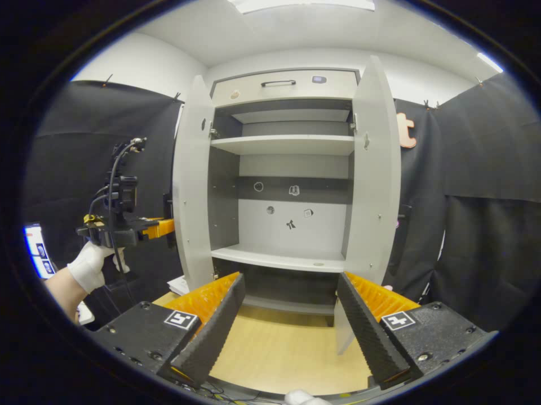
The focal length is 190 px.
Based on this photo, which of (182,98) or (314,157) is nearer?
(314,157)

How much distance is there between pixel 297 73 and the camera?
47.2 cm

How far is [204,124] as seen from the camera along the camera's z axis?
50.7 centimetres

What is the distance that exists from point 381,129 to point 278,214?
69.3 cm

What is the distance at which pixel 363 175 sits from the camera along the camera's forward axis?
14.82 inches

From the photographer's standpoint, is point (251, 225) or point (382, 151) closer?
point (382, 151)

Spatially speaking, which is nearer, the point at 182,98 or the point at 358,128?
the point at 358,128

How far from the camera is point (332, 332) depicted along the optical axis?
1.764ft

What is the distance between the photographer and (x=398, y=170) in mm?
208

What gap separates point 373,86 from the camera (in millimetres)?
234

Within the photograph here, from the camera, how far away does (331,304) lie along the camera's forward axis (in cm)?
60.0

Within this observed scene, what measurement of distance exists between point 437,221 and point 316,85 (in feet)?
3.753

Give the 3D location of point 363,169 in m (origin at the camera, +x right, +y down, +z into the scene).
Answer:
(0.217, -0.090, 0.380)

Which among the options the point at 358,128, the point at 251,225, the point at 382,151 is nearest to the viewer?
the point at 382,151

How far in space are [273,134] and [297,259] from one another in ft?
2.098

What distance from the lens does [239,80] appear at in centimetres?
52.6

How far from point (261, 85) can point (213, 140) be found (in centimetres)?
27.7

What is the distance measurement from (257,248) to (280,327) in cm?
43.9

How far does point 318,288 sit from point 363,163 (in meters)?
0.664

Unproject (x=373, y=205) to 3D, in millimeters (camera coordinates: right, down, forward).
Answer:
(191, 5, 298)

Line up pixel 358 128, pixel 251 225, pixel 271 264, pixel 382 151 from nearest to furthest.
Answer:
1. pixel 382 151
2. pixel 358 128
3. pixel 271 264
4. pixel 251 225

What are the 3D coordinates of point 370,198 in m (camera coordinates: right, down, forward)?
(0.199, -0.011, 0.321)

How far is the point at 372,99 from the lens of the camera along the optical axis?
0.257 meters
